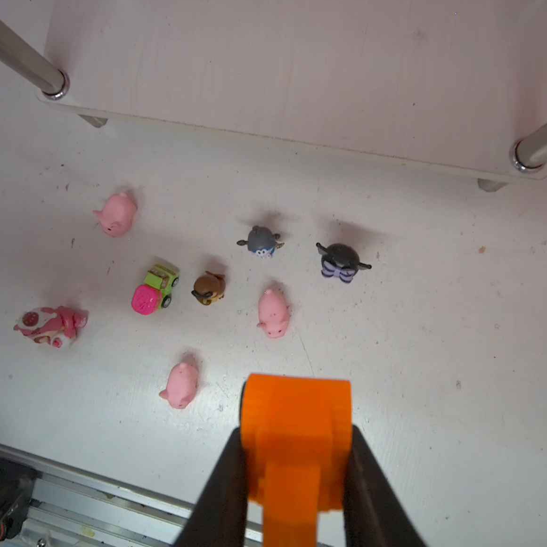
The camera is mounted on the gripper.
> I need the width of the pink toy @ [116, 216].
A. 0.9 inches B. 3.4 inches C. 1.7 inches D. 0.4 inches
C
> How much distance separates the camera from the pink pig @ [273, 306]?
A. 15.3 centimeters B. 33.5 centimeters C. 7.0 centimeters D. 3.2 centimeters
B
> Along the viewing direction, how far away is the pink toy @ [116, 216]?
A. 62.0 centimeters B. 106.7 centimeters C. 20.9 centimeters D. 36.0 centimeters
D
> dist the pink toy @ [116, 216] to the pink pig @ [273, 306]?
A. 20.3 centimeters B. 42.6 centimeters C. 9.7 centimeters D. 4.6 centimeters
A
